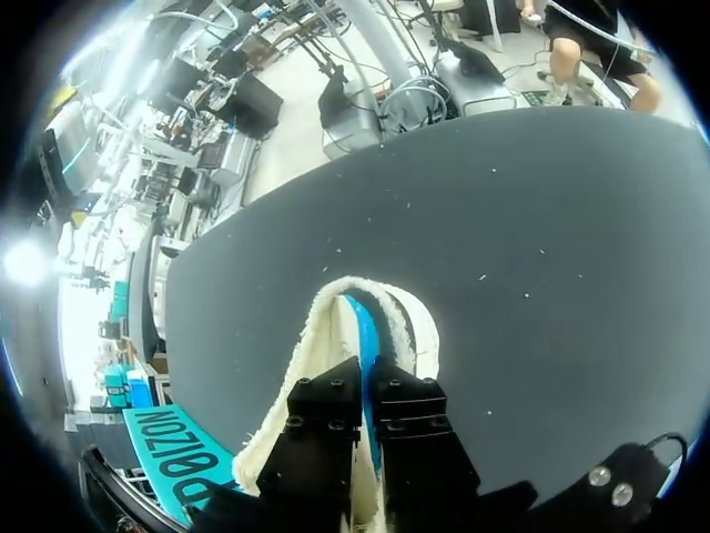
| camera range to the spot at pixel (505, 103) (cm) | 54.0 |
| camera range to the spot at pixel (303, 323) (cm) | 19.4 |
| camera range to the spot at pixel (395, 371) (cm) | 9.0 |
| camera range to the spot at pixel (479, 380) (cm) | 12.4 |
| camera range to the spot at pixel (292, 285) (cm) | 20.7 |
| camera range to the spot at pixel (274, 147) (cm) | 154.0 |
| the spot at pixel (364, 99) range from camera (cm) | 77.7 |
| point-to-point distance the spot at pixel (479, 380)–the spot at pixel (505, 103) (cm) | 88.6 |
